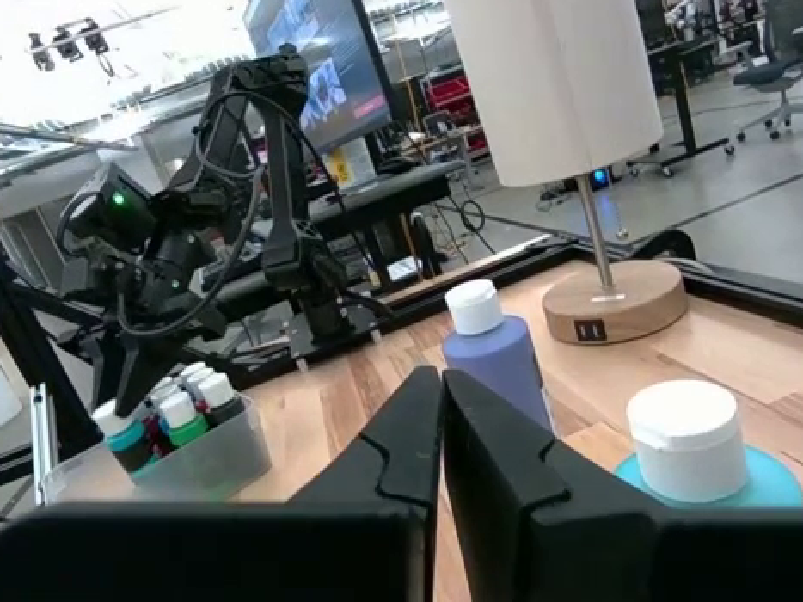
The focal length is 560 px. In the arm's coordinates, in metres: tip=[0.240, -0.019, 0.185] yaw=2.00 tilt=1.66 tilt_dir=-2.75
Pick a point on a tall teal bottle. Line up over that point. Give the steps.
Tall teal bottle: at (693, 451)
Where the gripper would land: below the picture
Gap right in the picture ≈ 0.064 m
Gap up in the picture ≈ 0.051 m
Picture right, in the arm's axes = (cos(yaw), sin(yaw)) = (cos(2.00), sin(2.00)) = (-0.416, 0.909)
Picture up, in the arm's axes = (-sin(yaw), cos(yaw)) = (-0.909, -0.416)
Move = gap right * picture right + gap up * picture up = 0.064 * (-0.416, 0.909) + 0.051 * (-0.909, -0.416) = (-0.073, 0.037) m
New position = tip + move = (0.240, -0.019) + (-0.073, 0.037) = (0.167, 0.018) m
Length of the move = sqrt((-0.073)^2 + 0.037^2) = 0.082 m
Lined up already (within 0.02 m)? 0.082 >= 0.02, so no
